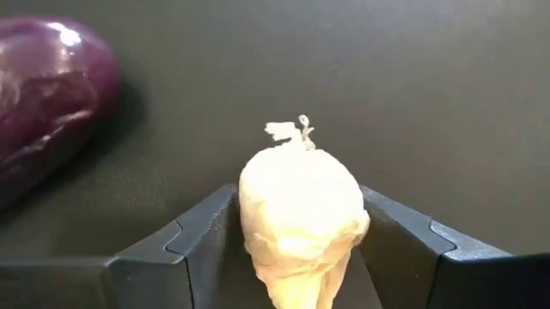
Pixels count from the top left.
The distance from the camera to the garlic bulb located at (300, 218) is eight centimetres.
